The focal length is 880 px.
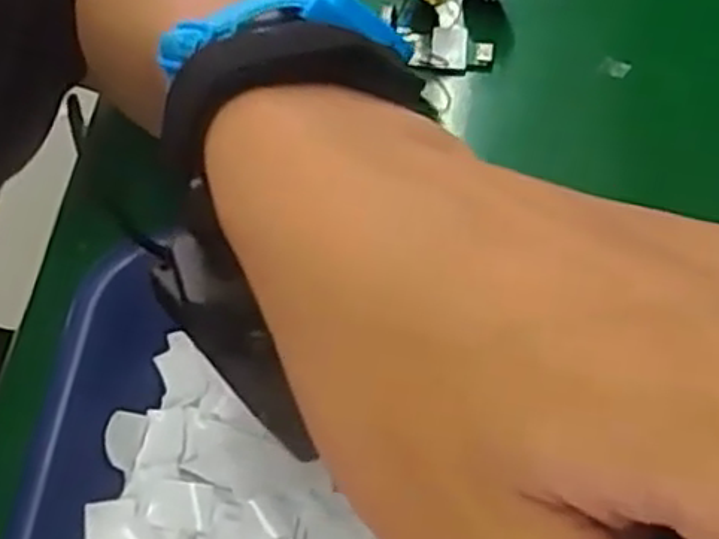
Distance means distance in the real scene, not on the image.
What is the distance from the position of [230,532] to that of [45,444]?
6.7 cm

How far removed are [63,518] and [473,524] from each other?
21.0 cm

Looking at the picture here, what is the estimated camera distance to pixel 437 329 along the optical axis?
127 mm

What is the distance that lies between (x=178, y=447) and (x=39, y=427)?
0.045m

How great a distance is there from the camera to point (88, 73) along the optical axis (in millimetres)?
327

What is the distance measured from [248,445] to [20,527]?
0.243 feet

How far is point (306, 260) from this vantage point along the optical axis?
146mm

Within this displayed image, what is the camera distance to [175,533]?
0.977 ft

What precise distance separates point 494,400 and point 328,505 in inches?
7.55

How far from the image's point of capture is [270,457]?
0.308 metres

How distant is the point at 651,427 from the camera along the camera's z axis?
0.357 feet

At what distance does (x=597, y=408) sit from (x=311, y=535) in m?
0.202

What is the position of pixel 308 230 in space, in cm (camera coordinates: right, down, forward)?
(-0.8, -0.6, 14.7)

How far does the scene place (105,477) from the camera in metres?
0.303

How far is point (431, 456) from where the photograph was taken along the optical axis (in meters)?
0.126

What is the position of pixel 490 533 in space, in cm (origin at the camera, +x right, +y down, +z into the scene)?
(1.8, 3.6, 12.1)

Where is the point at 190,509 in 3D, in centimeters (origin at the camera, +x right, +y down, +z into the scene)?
(-5.5, 7.9, 30.1)

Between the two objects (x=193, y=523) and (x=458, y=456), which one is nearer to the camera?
(x=458, y=456)

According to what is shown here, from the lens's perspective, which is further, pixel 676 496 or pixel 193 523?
pixel 193 523

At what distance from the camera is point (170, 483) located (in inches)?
11.95
